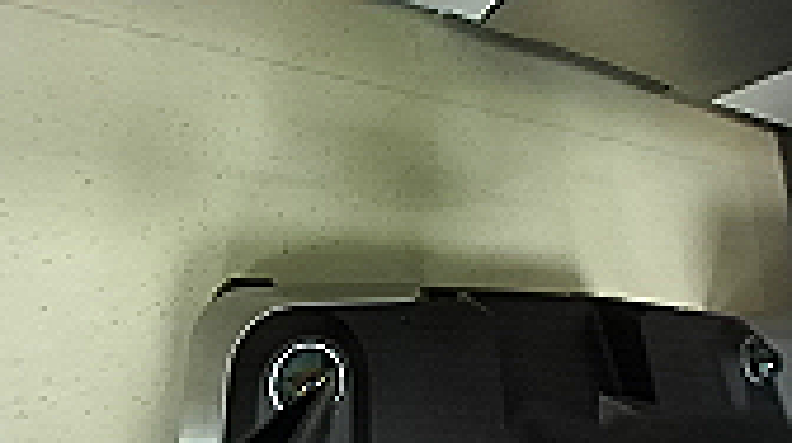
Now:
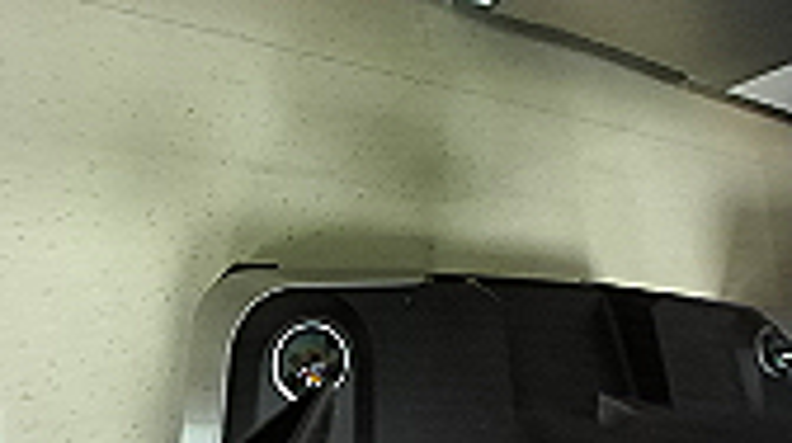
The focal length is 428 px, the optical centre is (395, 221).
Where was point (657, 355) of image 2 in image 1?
[645, 366]
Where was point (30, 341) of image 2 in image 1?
[25, 358]
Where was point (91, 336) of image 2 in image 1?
[87, 352]
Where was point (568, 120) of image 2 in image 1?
[557, 131]
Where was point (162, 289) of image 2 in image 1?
[158, 304]
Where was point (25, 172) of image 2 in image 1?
[21, 188]
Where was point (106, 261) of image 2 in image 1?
[101, 277]
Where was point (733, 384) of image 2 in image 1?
[718, 392]
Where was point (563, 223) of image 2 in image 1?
[553, 233]
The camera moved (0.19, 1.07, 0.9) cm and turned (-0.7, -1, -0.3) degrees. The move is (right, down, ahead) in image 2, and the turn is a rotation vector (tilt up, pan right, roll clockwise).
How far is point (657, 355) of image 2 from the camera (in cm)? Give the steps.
Same point in image 1: (645, 366)
Lens distortion: small
With the camera's turn undone = (645, 366) rotated by (0.7, 1, 0.3) degrees = (653, 363)
Disparity in y = 363 - 355 = 8 px, too small to triangulate
Depth ≈ 43.6 cm
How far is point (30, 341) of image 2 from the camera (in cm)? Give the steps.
Same point in image 1: (25, 358)
Lens distortion: small
With the camera's turn undone = (25, 358) rotated by (0.7, 1, 0.3) degrees = (39, 348)
Disparity in x = 39 - 30 = 9 px, too small to triangulate
Depth ≈ 46.9 cm
